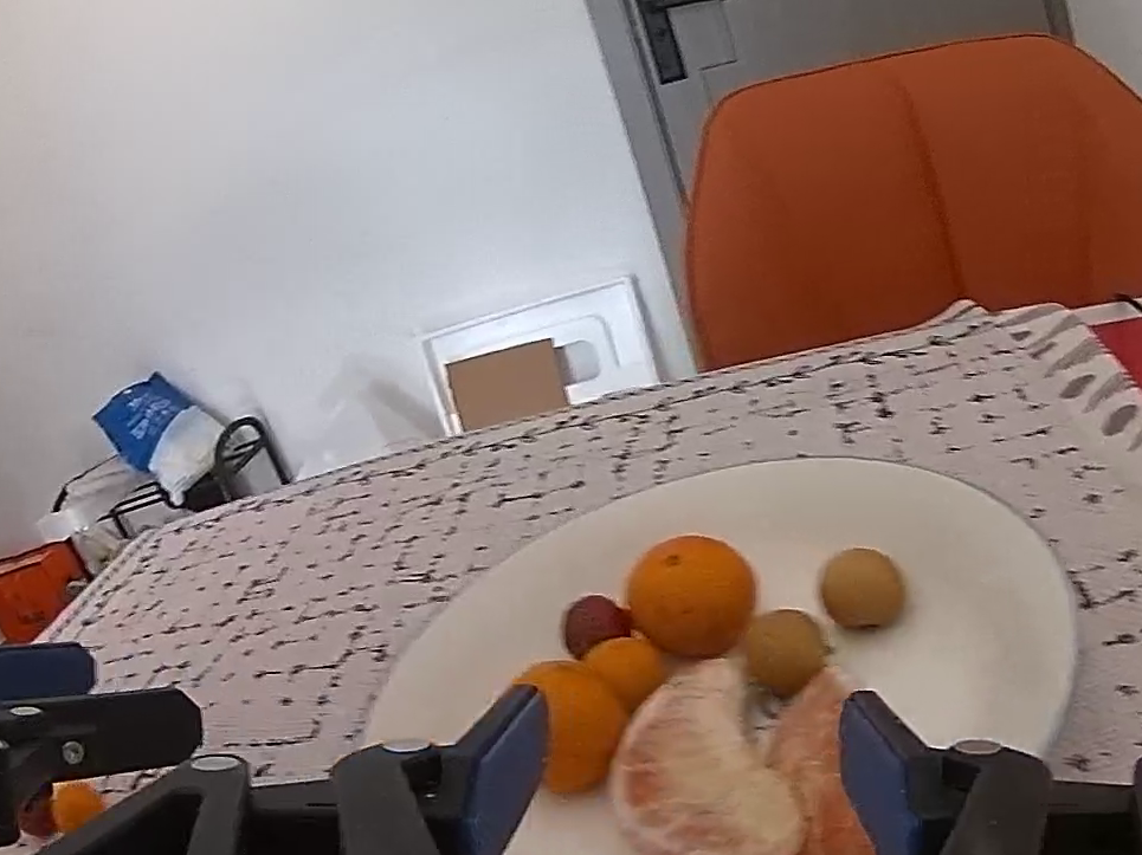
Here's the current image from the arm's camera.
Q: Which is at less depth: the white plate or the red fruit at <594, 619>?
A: The white plate
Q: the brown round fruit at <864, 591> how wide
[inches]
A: 1.0 in
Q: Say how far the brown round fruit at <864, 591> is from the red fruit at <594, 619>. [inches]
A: 3.4 in
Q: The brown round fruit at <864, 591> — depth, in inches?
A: 10.4 in
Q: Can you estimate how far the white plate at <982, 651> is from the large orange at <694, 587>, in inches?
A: 3.6 in
